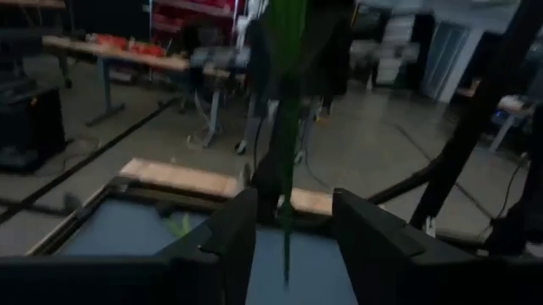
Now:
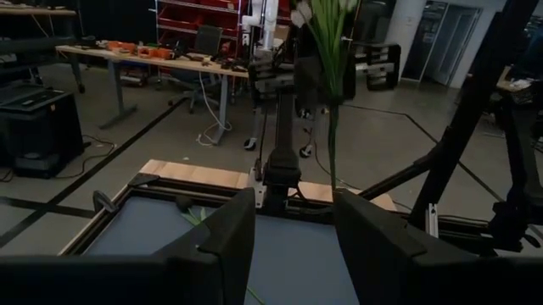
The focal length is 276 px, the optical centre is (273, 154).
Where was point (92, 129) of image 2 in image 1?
[76, 125]
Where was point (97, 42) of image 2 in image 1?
[86, 35]
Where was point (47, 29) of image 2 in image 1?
[36, 20]
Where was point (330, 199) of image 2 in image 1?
[325, 208]
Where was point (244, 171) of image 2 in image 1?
[233, 177]
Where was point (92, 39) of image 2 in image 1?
[82, 33]
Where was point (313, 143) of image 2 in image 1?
[304, 150]
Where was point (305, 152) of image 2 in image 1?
[296, 158]
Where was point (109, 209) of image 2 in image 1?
[81, 212]
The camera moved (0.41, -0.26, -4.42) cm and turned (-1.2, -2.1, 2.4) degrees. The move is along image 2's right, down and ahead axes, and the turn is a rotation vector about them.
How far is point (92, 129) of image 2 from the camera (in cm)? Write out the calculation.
Match in image 1: (76, 125)
Lens distortion: small
Corrected for the turn = (76, 125) rotated by (1.2, 2.1, -2.4) degrees = (89, 128)
Parallax in x = 89 − 92 = -3 px, too small to triangulate
Estimated depth ≈ 280.3 cm
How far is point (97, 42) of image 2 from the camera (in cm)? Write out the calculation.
Match in image 1: (86, 35)
Lens distortion: small
Corrected for the turn = (86, 35) rotated by (1.2, 2.1, -2.4) degrees = (94, 39)
Parallax in x = 94 − 97 = -3 px, too small to triangulate
Estimated depth ≈ 277.1 cm
